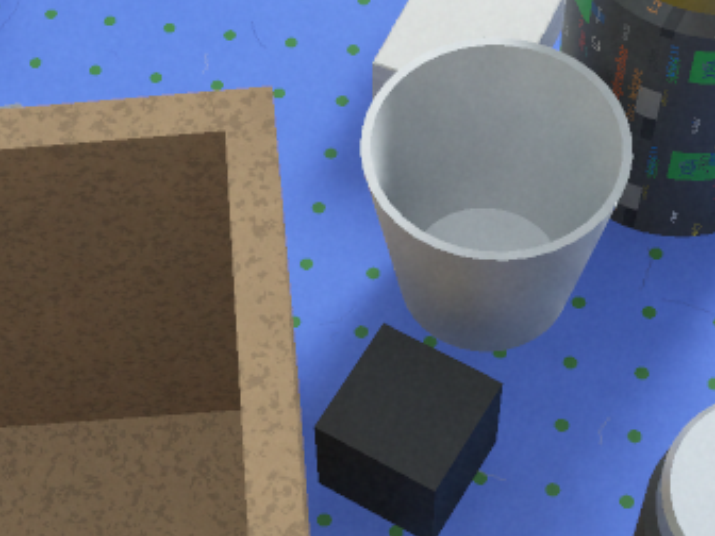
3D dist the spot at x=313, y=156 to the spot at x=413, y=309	3.2 inches.
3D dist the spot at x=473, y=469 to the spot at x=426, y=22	6.8 inches.
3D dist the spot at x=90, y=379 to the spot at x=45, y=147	5.3 inches.
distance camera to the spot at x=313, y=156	28.0 inches.
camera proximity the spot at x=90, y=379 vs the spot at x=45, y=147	The spot at x=45, y=147.
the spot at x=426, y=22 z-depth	27.9 inches.
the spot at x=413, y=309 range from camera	26.2 inches.
